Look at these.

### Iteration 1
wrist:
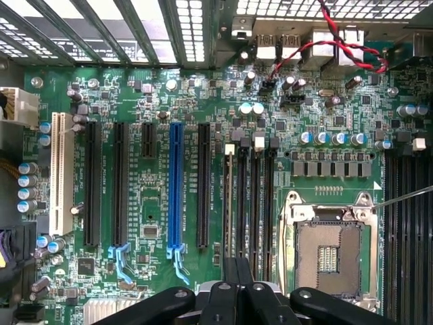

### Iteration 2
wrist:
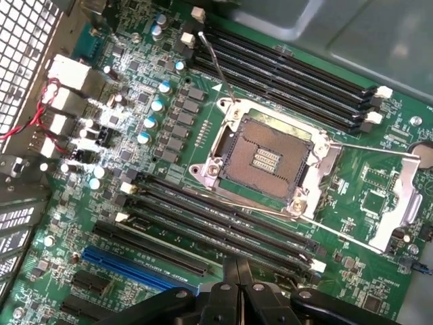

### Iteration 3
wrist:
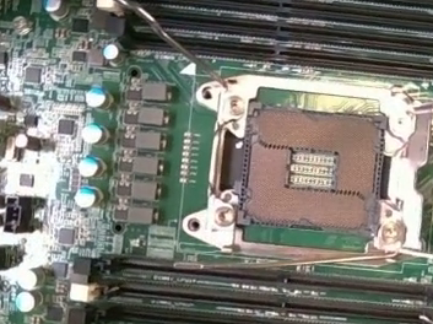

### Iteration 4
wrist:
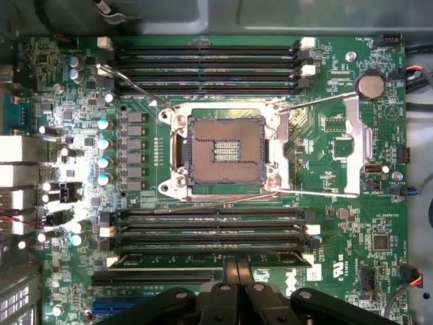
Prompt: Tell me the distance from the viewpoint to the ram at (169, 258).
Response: 0.197 m.

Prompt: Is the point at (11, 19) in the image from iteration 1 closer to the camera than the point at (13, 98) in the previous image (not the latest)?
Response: Yep.

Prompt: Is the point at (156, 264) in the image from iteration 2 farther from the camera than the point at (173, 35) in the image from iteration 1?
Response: Yep.

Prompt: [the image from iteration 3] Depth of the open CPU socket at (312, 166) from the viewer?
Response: 0.204 m.

